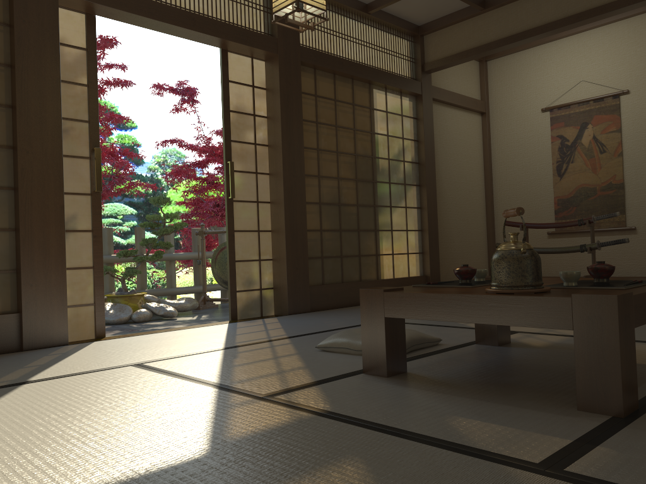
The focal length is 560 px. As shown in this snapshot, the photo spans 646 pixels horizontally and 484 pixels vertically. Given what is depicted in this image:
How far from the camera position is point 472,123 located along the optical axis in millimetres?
7011

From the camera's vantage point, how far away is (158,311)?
5.70 m

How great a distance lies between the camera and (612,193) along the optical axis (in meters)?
6.10

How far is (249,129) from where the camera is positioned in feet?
15.7

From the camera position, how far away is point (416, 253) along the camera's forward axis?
6.12 m

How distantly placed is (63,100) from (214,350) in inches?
80.1

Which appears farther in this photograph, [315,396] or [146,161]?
[146,161]

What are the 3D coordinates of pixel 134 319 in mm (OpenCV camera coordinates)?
(-1861, 767, 5511)

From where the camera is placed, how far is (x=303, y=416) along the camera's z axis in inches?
68.3

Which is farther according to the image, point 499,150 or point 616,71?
point 499,150

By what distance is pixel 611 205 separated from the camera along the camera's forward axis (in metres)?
6.10

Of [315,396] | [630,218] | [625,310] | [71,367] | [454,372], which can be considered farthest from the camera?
[630,218]

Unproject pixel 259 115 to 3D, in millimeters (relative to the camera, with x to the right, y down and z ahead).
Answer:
(-551, -1104, 4858)

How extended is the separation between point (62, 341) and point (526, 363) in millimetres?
2705

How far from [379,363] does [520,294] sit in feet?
2.16

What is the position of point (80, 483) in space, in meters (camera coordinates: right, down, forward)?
(-0.55, 0.55, 1.28)

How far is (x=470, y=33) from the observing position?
19.1ft

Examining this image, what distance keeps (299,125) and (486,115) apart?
3.24 m

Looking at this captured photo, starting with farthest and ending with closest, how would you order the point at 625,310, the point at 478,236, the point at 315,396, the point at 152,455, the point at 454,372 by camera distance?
the point at 478,236 → the point at 454,372 → the point at 315,396 → the point at 625,310 → the point at 152,455

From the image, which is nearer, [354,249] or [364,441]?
[364,441]

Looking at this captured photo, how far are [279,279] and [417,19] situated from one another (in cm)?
330

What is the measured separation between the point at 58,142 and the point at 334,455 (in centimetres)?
293

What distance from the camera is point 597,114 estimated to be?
20.3ft
